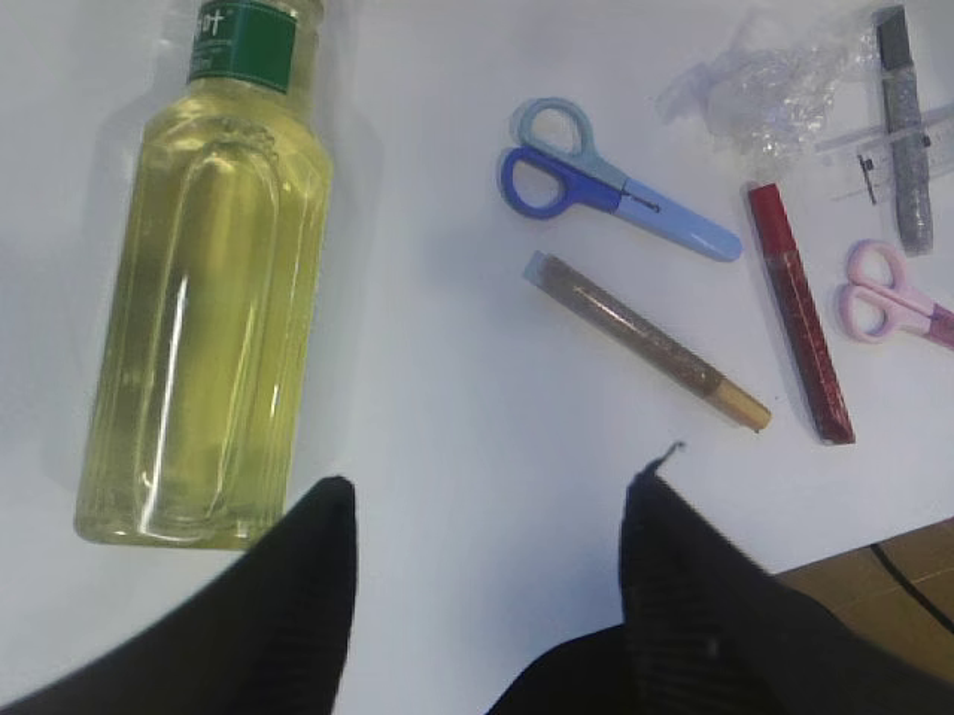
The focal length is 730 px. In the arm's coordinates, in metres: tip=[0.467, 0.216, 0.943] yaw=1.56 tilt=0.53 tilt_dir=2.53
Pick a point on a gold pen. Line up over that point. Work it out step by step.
Gold pen: at (568, 286)
Going straight down, the gripper lands at: (341, 439)
Offset right in the picture: about 0.093 m
Offset up in the picture: about 0.065 m
Picture right, in the arm's axes = (cos(yaw), sin(yaw)) = (cos(1.56), sin(1.56)) = (0.011, 1.000)
Picture up, in the arm's axes = (-sin(yaw), cos(yaw)) = (-1.000, 0.011)
Move = offset right * picture right + offset up * picture up = 0.093 * (0.011, 1.000) + 0.065 * (-1.000, 0.011) = (-0.064, 0.094) m
Target = tip + move = (0.467, 0.216) + (-0.064, 0.094) = (0.403, 0.310) m
Length of the move = sqrt((-0.064)^2 + 0.094^2) = 0.114 m
Lined up before moving (within 0.02 m)? 0.114 >= 0.02, so no
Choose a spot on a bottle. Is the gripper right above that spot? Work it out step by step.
Bottle: at (190, 443)
Going straight down, the gripper lands at: (341, 439)
Offset right in the picture: about -0.052 m
Offset up in the picture: about 0.004 m
Picture right, in the arm's axes = (cos(yaw), sin(yaw)) = (cos(1.56), sin(1.56)) = (0.011, 1.000)
Picture up, in the arm's axes = (-sin(yaw), cos(yaw)) = (-1.000, 0.011)
Move = offset right * picture right + offset up * picture up = -0.052 * (0.011, 1.000) + 0.004 * (-1.000, 0.011) = (-0.005, -0.052) m
Target = tip + move = (0.467, 0.216) + (-0.005, -0.052) = (0.462, 0.164) m
Length of the move = sqrt((-0.005)^2 + (-0.052)^2) = 0.052 m
Lined up (within 0.02 m)? 0.052 >= 0.02, so no
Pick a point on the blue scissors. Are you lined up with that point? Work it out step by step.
Blue scissors: at (588, 179)
Going straight down, the gripper lands at: (341, 439)
Offset right in the picture: about 0.105 m
Offset up in the picture: about 0.113 m
Picture right, in the arm's axes = (cos(yaw), sin(yaw)) = (cos(1.56), sin(1.56)) = (0.011, 1.000)
Picture up, in the arm's axes = (-sin(yaw), cos(yaw)) = (-1.000, 0.011)
Move = offset right * picture right + offset up * picture up = 0.105 * (0.011, 1.000) + 0.113 * (-1.000, 0.011) = (-0.112, 0.106) m
Target = tip + move = (0.467, 0.216) + (-0.112, 0.106) = (0.355, 0.322) m
Length of the move = sqrt((-0.112)^2 + 0.106^2) = 0.154 m
Lined up (within 0.02 m)? 0.154 >= 0.02, so no
